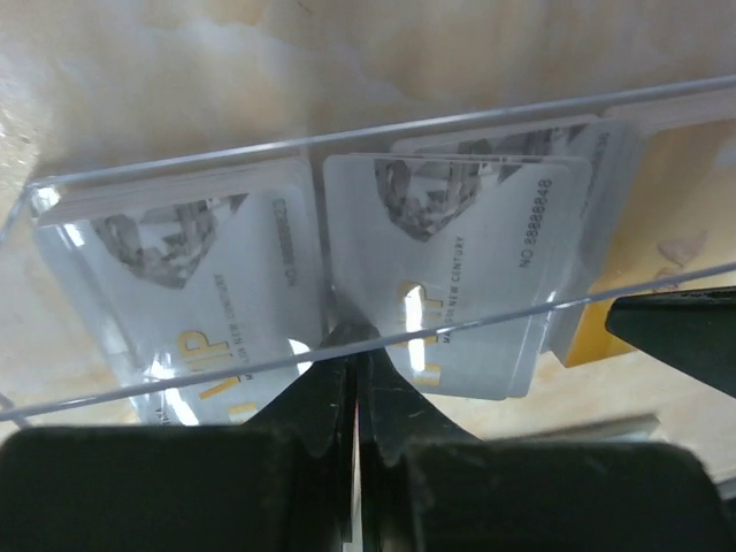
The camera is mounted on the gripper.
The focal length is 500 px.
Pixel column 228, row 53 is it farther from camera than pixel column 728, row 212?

No

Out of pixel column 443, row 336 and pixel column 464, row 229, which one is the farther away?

Pixel column 443, row 336

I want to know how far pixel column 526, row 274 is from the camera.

Approx. 12.5 centimeters

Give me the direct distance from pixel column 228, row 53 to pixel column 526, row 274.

Approx. 8.5 centimeters

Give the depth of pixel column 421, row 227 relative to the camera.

Approx. 11.5 centimeters

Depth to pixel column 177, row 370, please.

Approx. 12.3 centimeters

